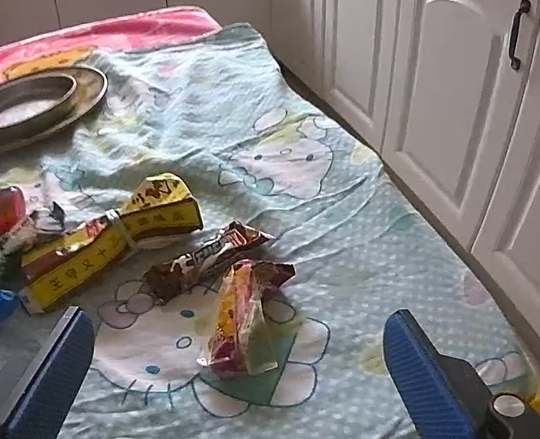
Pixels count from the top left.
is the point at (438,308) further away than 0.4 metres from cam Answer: no
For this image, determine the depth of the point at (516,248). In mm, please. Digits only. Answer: 759
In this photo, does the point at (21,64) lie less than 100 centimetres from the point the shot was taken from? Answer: yes
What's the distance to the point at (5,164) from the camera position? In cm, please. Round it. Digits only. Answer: 35
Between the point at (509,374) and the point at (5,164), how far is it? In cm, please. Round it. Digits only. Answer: 43
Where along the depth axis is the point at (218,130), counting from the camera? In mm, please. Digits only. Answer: 390
